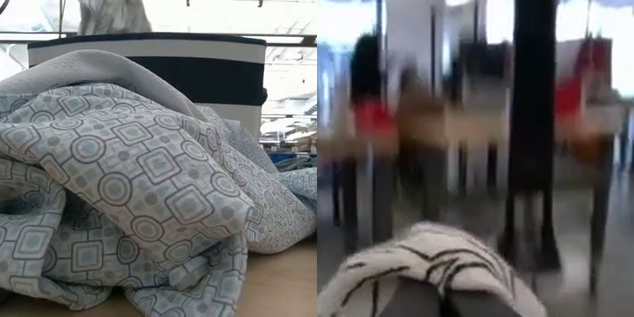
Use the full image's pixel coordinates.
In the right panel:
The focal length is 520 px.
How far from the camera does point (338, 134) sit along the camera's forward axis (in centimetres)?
226.8

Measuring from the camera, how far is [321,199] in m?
3.514

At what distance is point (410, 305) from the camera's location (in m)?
0.081

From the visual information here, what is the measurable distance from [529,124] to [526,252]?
60.8 centimetres

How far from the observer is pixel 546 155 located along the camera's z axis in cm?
170.4

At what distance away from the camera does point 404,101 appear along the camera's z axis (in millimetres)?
2527

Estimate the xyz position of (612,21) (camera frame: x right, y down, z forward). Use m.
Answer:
(0.886, -0.905, 3.722)

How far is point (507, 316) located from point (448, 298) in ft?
0.039

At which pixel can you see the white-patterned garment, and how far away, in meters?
(424, 263), 0.097 meters

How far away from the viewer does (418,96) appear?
2.532 meters

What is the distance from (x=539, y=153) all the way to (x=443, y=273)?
1620 millimetres

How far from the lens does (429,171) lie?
284.8cm

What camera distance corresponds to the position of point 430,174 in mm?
2852

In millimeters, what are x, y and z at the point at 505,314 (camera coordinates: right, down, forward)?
(4, 24, 80)
